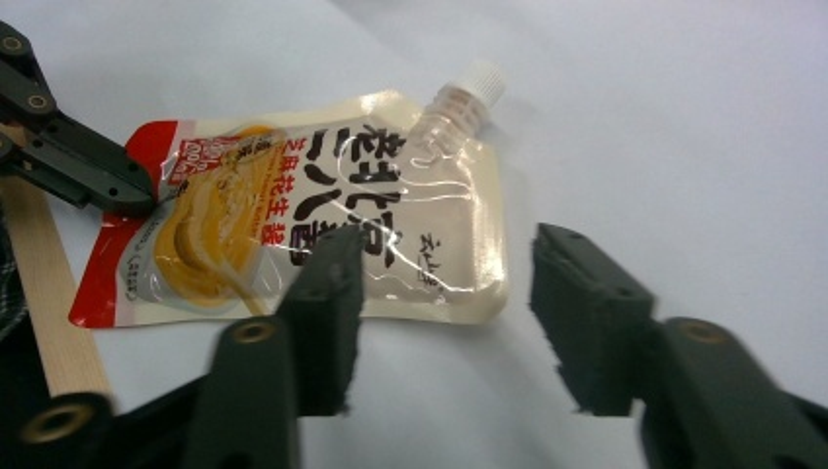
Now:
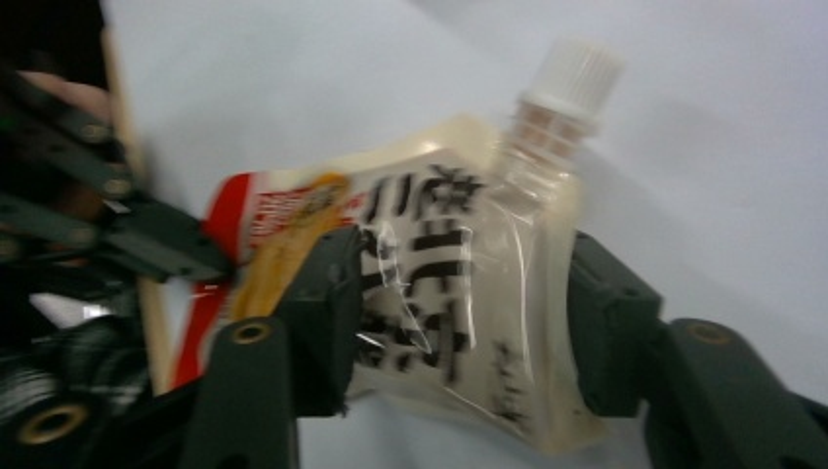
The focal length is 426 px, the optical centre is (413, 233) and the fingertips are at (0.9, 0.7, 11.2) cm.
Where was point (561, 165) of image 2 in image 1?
[468, 130]
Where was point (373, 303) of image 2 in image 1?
[317, 215]
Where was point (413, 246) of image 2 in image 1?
[353, 179]
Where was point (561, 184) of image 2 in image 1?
[469, 143]
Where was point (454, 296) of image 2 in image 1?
[390, 210]
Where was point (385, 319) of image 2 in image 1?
[324, 228]
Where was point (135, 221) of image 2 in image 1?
[59, 138]
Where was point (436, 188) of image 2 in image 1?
[371, 140]
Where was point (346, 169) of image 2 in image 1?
[277, 123]
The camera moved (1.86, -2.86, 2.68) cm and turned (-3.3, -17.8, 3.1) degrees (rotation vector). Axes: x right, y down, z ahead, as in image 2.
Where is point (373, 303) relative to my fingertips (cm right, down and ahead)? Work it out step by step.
Match in image 1: (317, 215)
Lens distortion: small
With the camera's turn undone = (317, 215) rotated by (3.3, 17.8, -3.1) degrees = (449, 192)
Parallax in y = 192 - 303 = -111 px
Pixels from centre = 192 - 233 = -41 px
Depth = (focal length * move down - pixels from centre * move ahead) / parallax = (426 * (-2.86) - (-41) * 2.68) / (-111) = (-1218.36 - (-109.88)) / (-111) = -1108.48 / (-111) = 10.0 cm
Right of the camera = (x - centre x) * depth / focal length = (373 - 413) * 10.0 / 426 = -0.9 cm
Down from the camera = (y - centre y) * depth / focal length = (303 - 233) * 10.0 / 426 = 1.6 cm
From the fingertips = (right, down, depth) - fingertips = (-0.9, 1.6, 10.0) - (0.9, 0.7, 11.2) = (-1.8, 0.9, -1.2) cm
Would the fingertips close on that exact spot? yes
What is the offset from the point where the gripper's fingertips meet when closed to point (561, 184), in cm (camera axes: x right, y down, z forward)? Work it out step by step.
Match in image 1: (469, 143)
Lens distortion: small
With the camera's turn undone = (469, 143) rotated by (3.3, 17.8, -3.1) degrees = (610, 100)
Parallax in y = 100 - 184 = -84 px
Pixels from centre = 100 - 233 = -133 px
Depth = (focal length * move down - pixels from centre * move ahead) / parallax = (426 * (-2.86) - (-133) * 2.68) / (-84) = (-1218.36 - (-356.44)) / (-84) = -861.92 / (-84) = 10.3 cm
Right of the camera = (x - centre x) * depth / focal length = (561 - 413) * 10.3 / 426 = 3.6 cm
Down from the camera = (y - centre y) * depth / focal length = (184 - 233) * 10.3 / 426 = -1.2 cm
From the fingertips = (right, down, depth) - fingertips = (3.6, -1.2, 10.3) - (0.9, 0.7, 11.2) = (2.7, -1.9, -0.9) cm
Would the fingertips close on that exact spot? no
